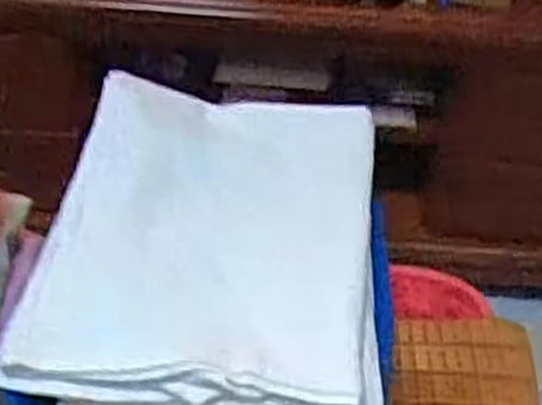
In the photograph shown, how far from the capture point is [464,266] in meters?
1.66

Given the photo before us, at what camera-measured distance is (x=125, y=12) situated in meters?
1.29

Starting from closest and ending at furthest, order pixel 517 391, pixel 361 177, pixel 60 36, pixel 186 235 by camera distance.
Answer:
1. pixel 186 235
2. pixel 361 177
3. pixel 517 391
4. pixel 60 36

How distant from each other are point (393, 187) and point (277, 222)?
0.85 metres

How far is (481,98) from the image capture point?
1.47 metres

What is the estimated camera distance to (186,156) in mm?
708

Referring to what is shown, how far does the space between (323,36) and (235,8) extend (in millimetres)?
155

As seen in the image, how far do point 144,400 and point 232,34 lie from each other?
885 mm

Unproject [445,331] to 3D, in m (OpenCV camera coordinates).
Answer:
(0.167, 0.123, 0.903)

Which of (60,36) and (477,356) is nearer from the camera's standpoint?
(477,356)

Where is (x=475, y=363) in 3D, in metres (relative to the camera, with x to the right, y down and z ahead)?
(0.189, 0.149, 0.876)

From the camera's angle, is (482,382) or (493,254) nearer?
(482,382)

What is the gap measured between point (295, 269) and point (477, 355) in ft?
0.89

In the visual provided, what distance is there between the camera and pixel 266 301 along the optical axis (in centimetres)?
67.5

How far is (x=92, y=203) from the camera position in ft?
2.16

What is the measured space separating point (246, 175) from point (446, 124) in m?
0.84

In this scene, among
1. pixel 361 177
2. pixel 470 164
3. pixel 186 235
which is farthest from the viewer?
pixel 470 164

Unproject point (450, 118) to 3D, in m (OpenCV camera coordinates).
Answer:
(0.287, -0.135, 1.513)

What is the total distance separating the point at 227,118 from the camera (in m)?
0.74

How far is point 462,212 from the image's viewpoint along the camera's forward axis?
1604 mm

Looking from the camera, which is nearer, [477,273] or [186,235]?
[186,235]

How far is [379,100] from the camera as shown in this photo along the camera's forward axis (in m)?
1.52

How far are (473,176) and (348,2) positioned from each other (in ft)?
1.35
